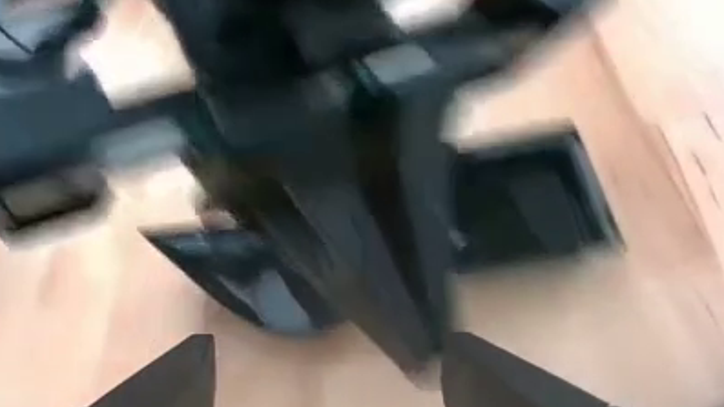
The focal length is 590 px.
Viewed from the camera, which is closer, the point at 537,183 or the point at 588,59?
the point at 537,183

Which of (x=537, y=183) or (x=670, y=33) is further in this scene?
(x=670, y=33)

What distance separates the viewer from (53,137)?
127 mm

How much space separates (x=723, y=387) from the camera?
0.593 ft

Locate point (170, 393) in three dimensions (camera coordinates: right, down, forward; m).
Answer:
(-0.025, 0.024, 0.072)

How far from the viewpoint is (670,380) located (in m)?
0.18

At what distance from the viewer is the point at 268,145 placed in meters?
0.14

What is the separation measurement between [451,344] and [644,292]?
127 mm

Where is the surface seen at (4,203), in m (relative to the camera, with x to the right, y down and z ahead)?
(-0.088, 0.000, 0.136)

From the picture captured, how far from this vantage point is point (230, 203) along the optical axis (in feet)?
0.54

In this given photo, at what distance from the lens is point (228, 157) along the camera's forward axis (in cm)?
14.0

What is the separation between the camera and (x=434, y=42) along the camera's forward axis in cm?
17.5

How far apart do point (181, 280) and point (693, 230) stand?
197 mm

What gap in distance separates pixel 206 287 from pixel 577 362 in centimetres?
13.1

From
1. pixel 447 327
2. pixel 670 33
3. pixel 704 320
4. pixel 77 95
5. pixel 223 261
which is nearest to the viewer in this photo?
pixel 77 95

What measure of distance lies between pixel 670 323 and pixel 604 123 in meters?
0.10

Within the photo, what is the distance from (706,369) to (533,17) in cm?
11.5

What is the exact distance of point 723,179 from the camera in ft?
0.76

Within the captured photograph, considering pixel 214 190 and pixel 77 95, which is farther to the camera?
pixel 214 190

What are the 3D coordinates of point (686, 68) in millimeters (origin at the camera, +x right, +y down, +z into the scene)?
(134, -55, 275)

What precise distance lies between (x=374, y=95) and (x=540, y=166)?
0.11 m

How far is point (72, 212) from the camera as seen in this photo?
0.518ft

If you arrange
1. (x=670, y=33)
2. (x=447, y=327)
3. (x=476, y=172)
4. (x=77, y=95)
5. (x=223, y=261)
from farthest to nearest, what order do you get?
(x=670, y=33) → (x=476, y=172) → (x=223, y=261) → (x=447, y=327) → (x=77, y=95)
